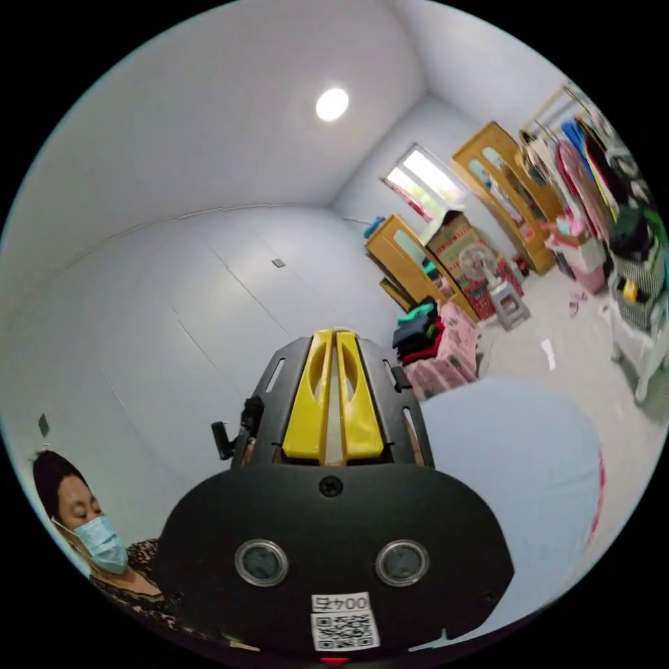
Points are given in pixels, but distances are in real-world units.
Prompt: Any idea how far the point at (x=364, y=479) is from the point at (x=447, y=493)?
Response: ~26 mm

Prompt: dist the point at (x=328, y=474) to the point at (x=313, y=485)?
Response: ~5 mm

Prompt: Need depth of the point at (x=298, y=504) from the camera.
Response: ~40 mm

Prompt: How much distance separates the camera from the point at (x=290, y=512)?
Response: ~38 mm

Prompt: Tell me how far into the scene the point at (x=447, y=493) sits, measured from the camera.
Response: ~40 mm

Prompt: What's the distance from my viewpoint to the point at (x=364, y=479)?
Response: ~46 mm

